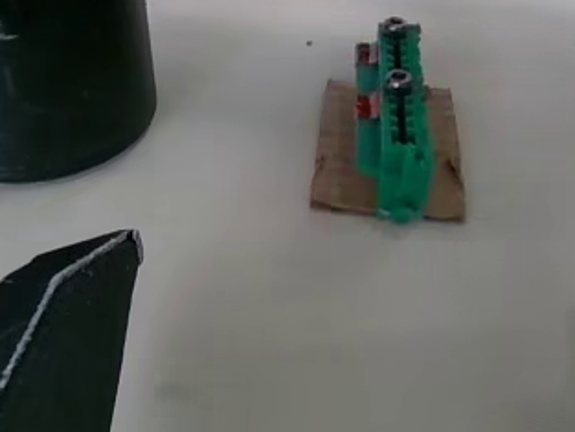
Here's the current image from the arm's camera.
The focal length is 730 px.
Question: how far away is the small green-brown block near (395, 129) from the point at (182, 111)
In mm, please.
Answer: 51 mm.

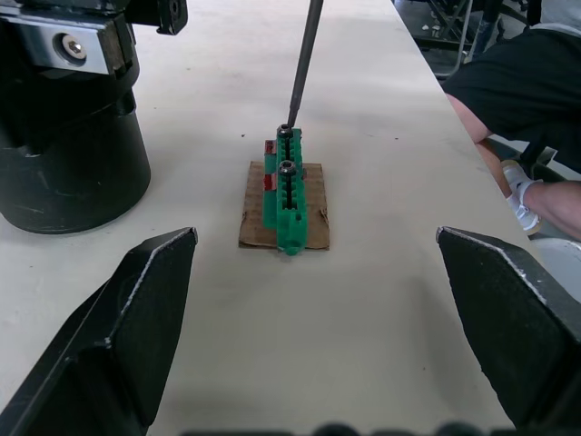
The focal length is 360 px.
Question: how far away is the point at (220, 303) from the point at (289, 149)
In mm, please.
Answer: 57 mm.

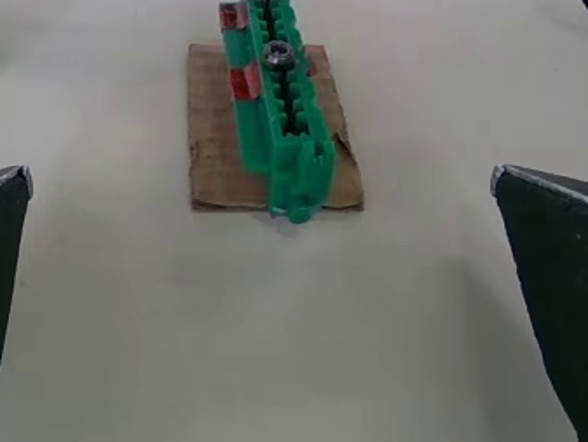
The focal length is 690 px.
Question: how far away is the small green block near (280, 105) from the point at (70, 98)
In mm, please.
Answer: 42 mm.

